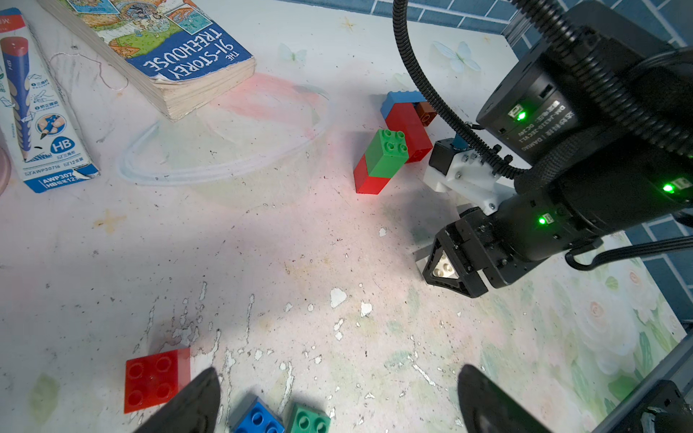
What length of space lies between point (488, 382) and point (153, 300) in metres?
0.257

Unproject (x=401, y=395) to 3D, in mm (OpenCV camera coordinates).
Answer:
(66, 160, 255)

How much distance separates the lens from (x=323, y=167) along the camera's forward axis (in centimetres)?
31.8

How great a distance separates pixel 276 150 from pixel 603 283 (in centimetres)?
57.5

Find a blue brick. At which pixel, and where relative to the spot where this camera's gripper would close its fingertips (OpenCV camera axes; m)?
(257, 418), offset (-0.067, 0.092, 0.104)

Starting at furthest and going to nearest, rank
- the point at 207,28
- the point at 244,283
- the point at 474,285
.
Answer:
the point at 207,28, the point at 244,283, the point at 474,285

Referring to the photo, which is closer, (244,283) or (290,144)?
(244,283)

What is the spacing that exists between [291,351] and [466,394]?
0.185 m

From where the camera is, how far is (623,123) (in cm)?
11.7

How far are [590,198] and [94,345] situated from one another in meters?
0.375

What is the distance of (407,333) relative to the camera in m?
0.278

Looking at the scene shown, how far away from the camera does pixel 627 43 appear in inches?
4.55

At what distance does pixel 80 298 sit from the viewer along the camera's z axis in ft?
0.670

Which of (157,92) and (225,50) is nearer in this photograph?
(157,92)

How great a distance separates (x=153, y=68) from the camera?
25.1 centimetres

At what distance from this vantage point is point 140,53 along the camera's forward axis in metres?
0.255

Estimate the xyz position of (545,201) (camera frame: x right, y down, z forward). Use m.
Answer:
(0.149, -0.020, 0.175)

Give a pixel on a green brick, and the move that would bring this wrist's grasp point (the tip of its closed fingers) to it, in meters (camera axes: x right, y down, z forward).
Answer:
(307, 419), offset (-0.027, 0.098, 0.111)

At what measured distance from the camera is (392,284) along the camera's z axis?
0.293 meters

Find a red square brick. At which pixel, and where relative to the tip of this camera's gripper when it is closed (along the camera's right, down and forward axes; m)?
(153,378), offset (-0.131, 0.047, 0.077)
